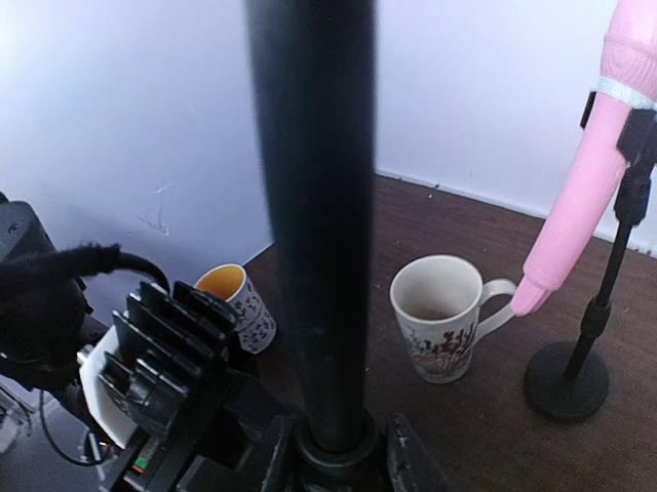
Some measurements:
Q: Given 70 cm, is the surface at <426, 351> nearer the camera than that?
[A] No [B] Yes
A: [B]
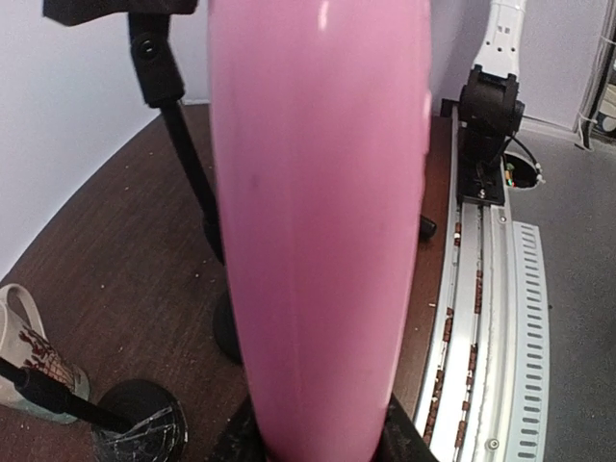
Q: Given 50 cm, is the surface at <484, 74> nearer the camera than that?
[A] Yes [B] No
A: [A]
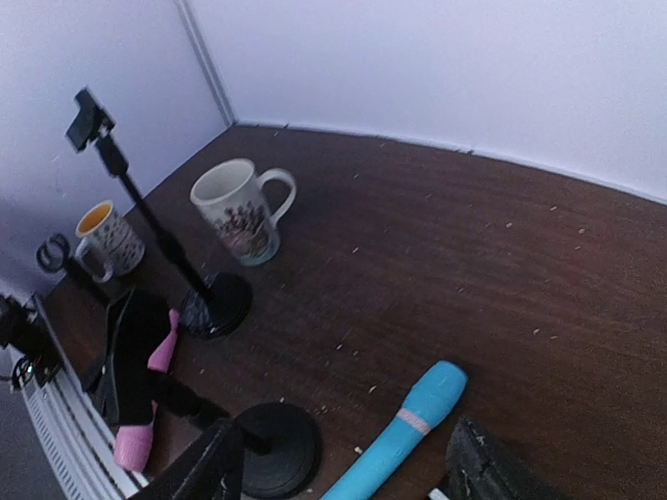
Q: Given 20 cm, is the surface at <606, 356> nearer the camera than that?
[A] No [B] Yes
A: [A]
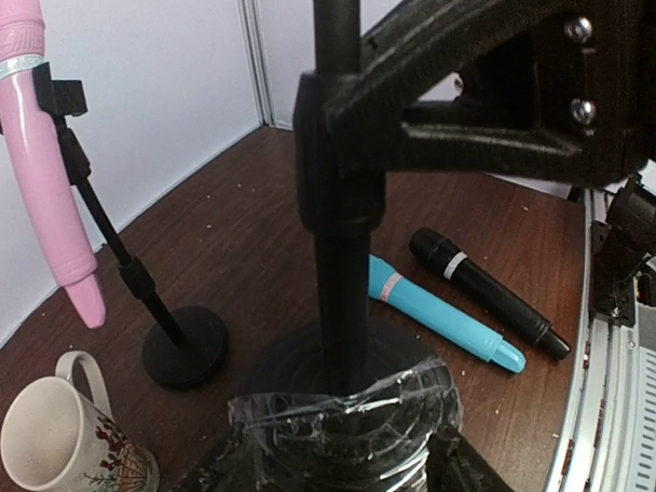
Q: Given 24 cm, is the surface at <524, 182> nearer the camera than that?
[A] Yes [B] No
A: [B]
